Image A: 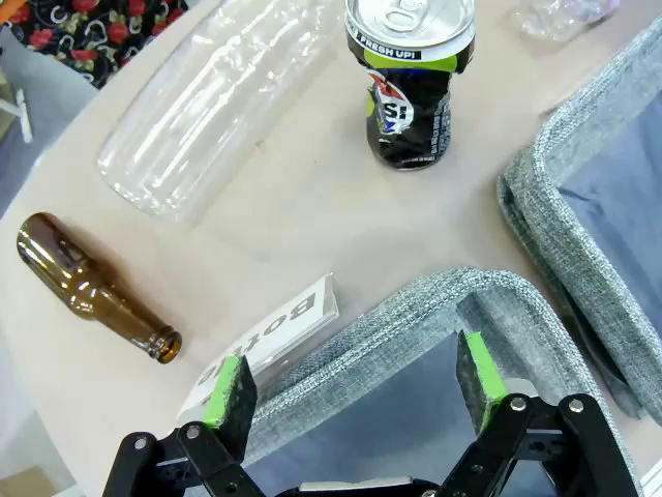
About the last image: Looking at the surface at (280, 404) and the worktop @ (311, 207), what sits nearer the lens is the surface at (280, 404).
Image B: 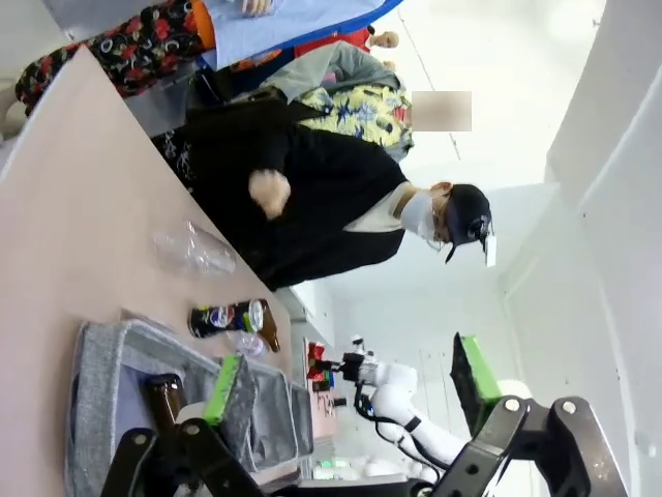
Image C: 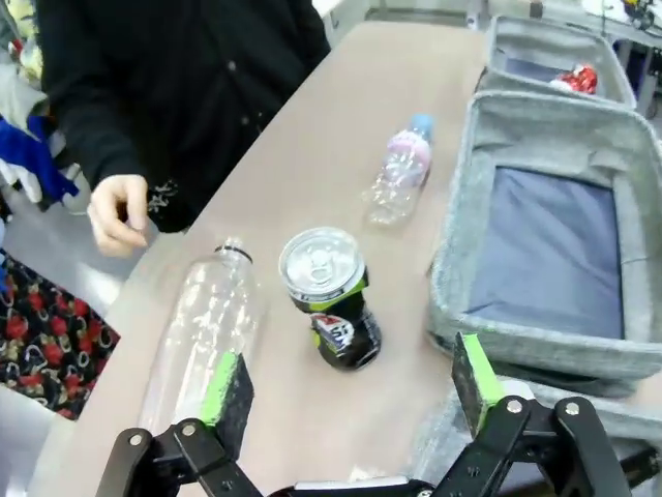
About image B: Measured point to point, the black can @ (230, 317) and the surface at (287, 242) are 47 centimetres apart.
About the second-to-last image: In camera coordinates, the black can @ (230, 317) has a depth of 64 centimetres.
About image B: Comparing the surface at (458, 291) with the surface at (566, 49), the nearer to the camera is the surface at (566, 49).
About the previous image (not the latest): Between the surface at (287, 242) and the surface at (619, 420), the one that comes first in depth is the surface at (287, 242).
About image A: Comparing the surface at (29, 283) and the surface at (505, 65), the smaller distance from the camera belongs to the surface at (505, 65).
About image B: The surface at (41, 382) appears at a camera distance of 28 centimetres.
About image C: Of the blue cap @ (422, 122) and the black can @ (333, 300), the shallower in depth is the black can.
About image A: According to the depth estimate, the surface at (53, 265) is 24 centimetres from the camera.
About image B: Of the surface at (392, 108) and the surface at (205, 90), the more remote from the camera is the surface at (205, 90).
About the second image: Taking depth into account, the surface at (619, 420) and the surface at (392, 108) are 219 centimetres apart.
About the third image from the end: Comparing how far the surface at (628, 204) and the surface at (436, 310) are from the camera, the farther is the surface at (628, 204).
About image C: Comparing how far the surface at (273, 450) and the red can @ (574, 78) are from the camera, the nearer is the surface at (273, 450).
